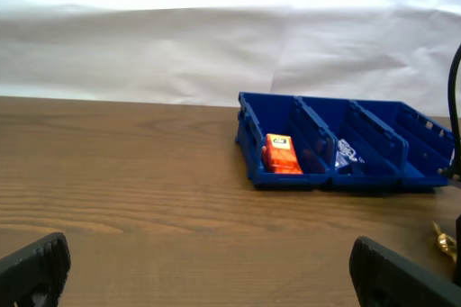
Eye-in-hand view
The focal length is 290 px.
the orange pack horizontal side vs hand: right
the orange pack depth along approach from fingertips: 284 mm
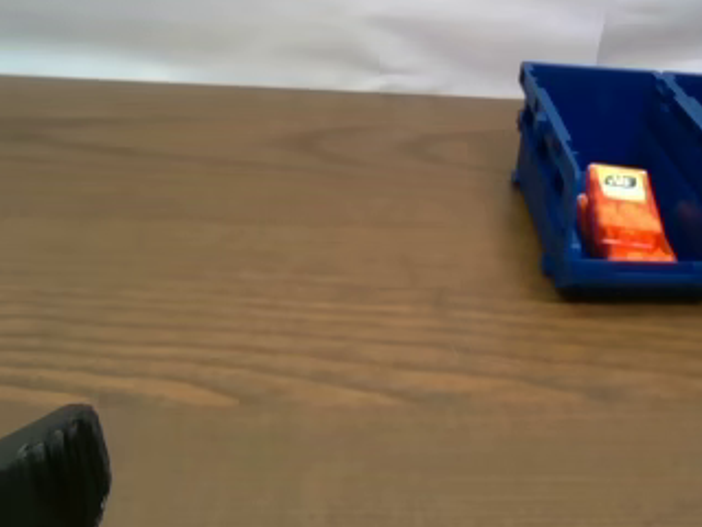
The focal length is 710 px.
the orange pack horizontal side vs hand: right
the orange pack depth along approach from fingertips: 275 mm
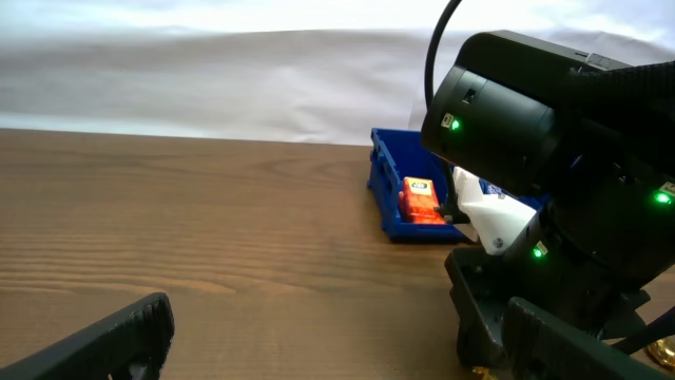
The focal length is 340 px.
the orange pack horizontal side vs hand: right
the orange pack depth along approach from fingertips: 284 mm
